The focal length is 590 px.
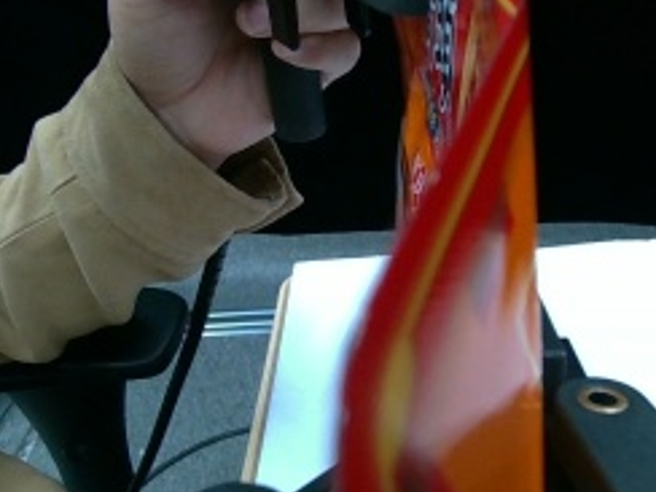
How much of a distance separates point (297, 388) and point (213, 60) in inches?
8.98

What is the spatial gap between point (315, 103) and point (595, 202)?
127.2 centimetres

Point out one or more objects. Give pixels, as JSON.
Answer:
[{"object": "bag", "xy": [458, 345]}]

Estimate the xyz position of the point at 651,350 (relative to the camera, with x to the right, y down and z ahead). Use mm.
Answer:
(231, 75, 385)

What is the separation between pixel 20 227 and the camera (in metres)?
0.359

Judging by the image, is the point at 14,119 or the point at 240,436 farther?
the point at 14,119

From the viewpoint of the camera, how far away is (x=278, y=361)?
0.432 meters

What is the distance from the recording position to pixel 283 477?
1.170 feet

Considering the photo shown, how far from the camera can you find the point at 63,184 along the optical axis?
13.32 inches

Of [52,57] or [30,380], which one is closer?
[30,380]

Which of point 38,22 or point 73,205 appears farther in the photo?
point 38,22

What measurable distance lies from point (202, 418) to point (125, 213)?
102.2 cm

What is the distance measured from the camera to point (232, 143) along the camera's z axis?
0.306 m

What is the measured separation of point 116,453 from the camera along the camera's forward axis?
575 mm

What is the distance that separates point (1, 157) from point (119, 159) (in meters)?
1.294

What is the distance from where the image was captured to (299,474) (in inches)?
14.01

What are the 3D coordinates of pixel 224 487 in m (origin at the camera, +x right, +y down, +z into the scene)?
(-0.011, 0.027, 0.066)

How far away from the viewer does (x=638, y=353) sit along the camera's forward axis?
38.4 cm
